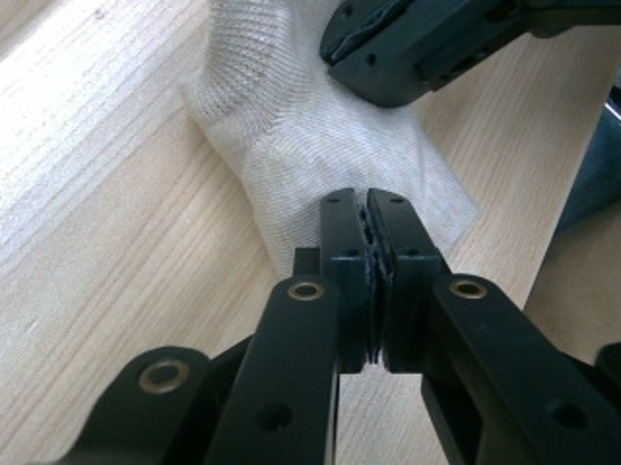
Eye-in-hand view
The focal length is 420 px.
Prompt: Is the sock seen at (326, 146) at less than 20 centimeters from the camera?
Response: Yes.

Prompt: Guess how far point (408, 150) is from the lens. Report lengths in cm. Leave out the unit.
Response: 10.5

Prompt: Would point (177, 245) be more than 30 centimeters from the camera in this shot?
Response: No.

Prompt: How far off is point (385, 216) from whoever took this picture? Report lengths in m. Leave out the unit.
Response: 0.086

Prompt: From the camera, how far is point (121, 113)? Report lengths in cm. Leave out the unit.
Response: 11.7

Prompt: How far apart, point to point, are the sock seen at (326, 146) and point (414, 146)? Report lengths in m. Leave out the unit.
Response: 0.027

